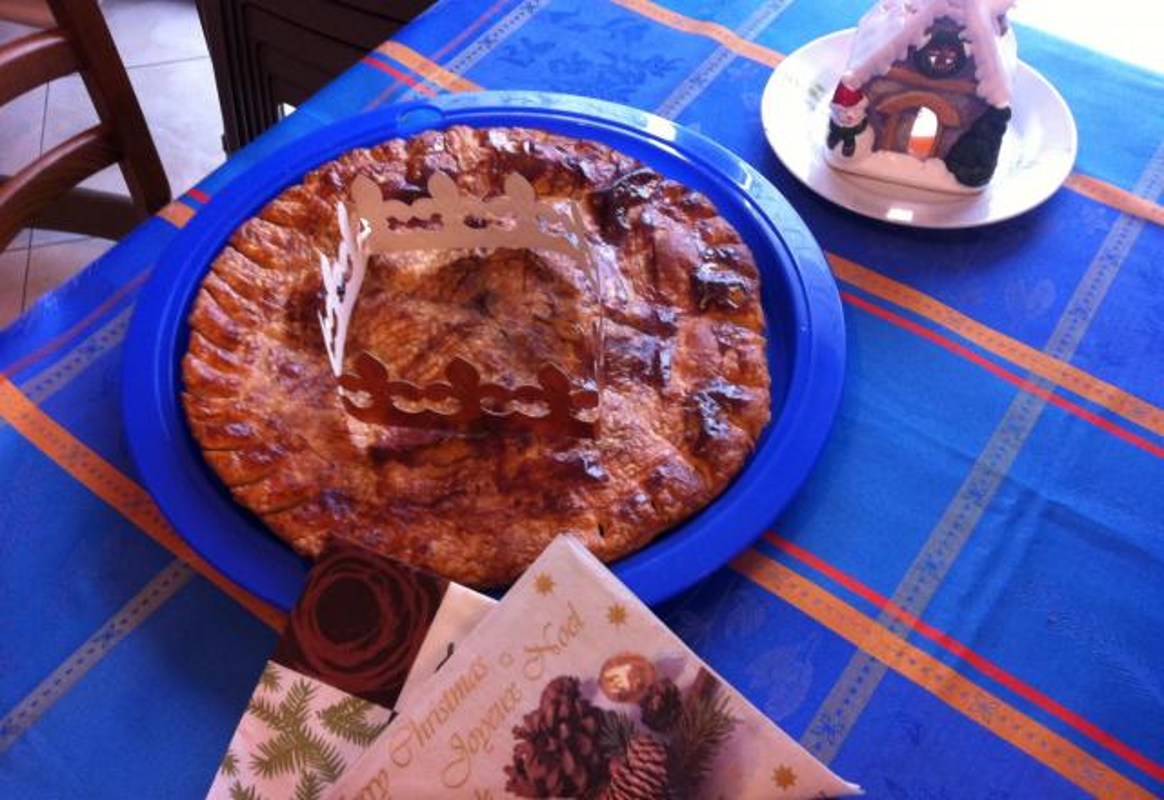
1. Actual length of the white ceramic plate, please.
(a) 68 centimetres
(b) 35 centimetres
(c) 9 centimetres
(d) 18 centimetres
(d)
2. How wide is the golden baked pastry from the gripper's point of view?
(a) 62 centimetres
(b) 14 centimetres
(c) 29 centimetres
(c)
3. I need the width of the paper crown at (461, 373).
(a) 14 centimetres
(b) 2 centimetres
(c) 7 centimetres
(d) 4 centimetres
(a)
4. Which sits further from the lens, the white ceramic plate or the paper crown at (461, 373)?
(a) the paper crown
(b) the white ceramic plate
(b)
